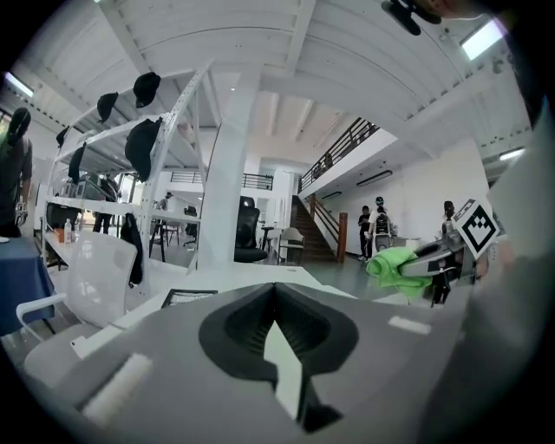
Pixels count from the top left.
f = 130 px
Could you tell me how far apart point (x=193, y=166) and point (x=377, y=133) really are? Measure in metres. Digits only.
3.24
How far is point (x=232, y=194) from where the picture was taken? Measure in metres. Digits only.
0.85
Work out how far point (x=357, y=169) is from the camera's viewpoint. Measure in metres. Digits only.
2.93
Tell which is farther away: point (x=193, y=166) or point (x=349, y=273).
point (x=349, y=273)
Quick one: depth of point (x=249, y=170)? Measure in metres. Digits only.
6.36
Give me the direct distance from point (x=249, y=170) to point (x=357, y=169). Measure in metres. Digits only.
5.00
